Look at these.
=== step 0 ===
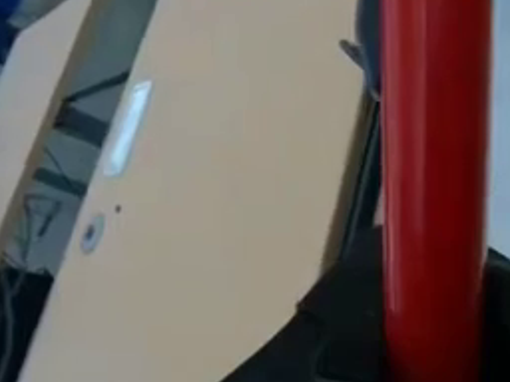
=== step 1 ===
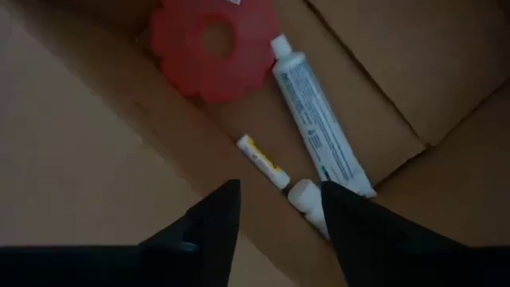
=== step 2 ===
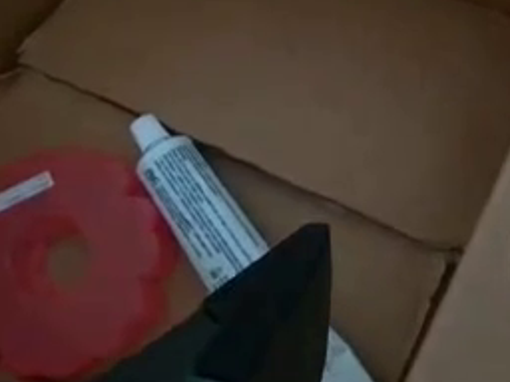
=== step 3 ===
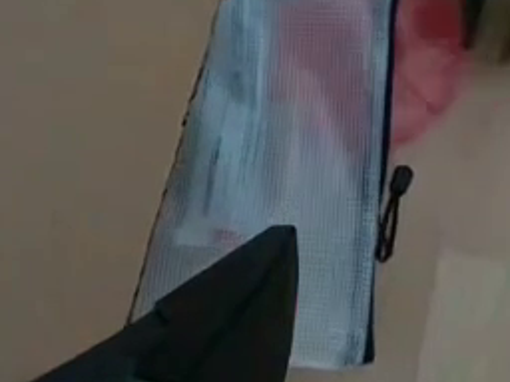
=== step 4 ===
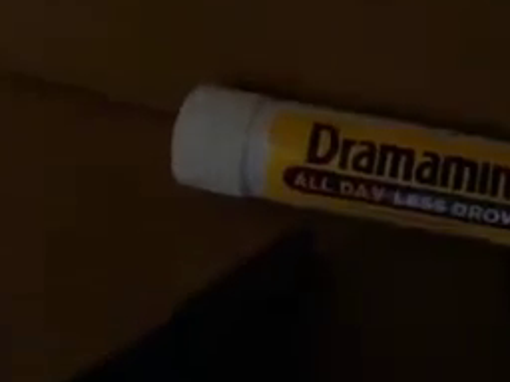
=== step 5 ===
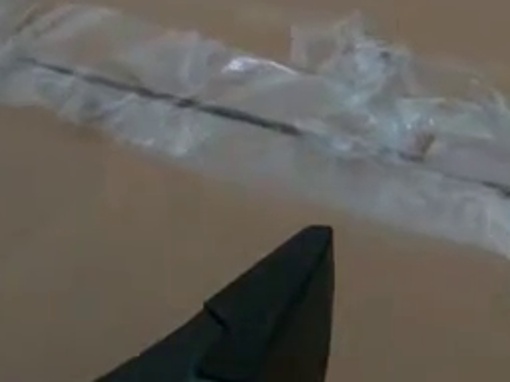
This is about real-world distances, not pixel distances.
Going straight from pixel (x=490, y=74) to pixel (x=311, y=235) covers 19.6 cm.
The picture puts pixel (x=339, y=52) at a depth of 27.0 cm.
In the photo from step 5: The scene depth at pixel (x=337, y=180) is 24.9 cm.
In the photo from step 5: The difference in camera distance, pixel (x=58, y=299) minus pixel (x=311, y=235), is 13.7 cm.
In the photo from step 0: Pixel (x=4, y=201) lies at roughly 155.7 cm from the camera.
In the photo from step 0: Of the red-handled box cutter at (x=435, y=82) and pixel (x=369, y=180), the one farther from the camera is pixel (x=369, y=180).
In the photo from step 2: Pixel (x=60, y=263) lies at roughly 36.5 cm from the camera.
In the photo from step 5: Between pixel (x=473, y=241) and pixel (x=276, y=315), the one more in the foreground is pixel (x=276, y=315).
